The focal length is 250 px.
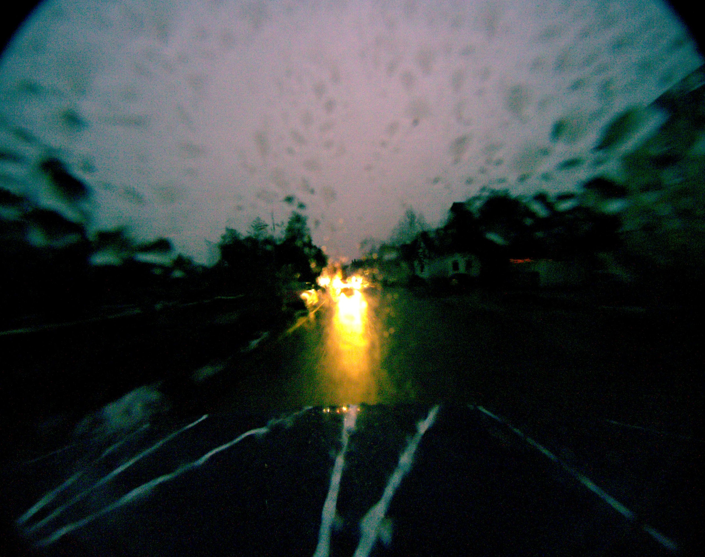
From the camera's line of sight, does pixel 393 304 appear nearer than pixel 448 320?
No

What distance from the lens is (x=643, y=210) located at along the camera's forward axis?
12.8 meters

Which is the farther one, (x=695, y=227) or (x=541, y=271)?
(x=541, y=271)

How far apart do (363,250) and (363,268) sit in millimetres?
4711

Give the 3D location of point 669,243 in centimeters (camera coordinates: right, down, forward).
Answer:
(1543, -186, 1211)

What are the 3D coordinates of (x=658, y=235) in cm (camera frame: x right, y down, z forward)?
(1347, -201, 1094)

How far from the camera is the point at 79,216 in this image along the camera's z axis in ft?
22.1

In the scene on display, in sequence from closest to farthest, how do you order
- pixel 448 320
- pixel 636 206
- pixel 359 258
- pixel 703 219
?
pixel 448 320
pixel 703 219
pixel 636 206
pixel 359 258

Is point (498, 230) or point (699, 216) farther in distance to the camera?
point (498, 230)

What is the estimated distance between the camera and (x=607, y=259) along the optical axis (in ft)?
65.4

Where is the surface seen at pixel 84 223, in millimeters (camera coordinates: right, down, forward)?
(-7298, -1555, 6716)

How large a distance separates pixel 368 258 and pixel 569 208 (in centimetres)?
5790

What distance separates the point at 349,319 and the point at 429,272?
35.8 m

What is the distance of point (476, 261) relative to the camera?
93.3 ft

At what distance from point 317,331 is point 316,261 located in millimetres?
31954

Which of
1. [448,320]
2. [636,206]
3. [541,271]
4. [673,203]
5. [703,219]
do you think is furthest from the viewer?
[541,271]

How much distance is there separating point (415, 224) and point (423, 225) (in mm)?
1568

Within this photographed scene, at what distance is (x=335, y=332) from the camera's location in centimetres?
776

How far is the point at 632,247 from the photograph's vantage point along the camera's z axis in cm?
1331

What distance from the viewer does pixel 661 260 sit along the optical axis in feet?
40.6

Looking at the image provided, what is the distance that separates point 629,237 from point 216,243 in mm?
40780

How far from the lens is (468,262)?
31.0 meters

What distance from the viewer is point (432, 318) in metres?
10.1
